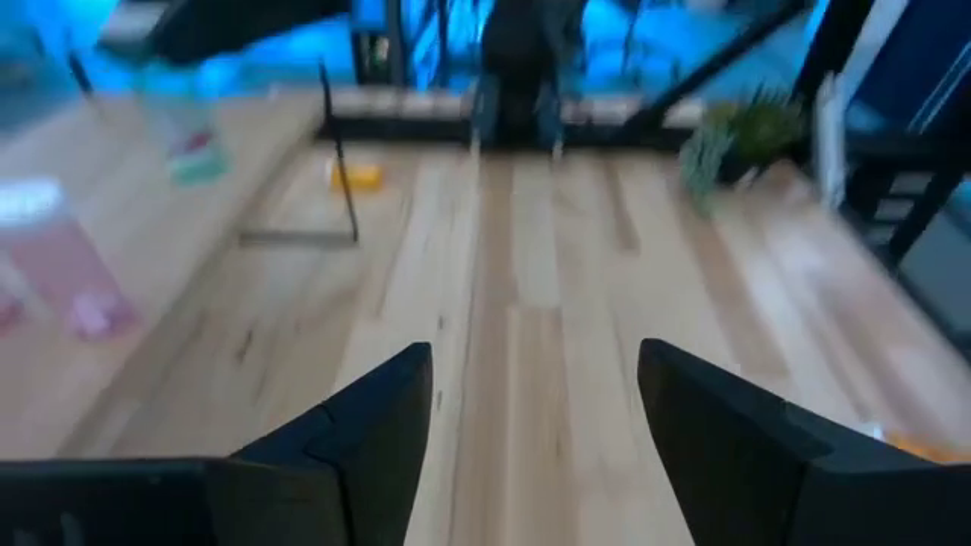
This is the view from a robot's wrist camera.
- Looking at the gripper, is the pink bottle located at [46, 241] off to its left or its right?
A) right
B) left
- B
